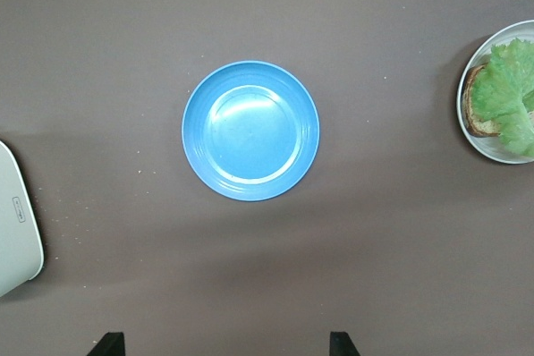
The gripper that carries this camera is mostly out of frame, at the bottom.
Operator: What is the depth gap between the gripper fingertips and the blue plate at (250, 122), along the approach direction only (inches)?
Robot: 14.3
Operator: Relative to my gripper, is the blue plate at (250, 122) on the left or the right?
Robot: right
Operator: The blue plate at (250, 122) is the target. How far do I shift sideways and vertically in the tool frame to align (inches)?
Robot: 0.4 to the right / 6.1 up
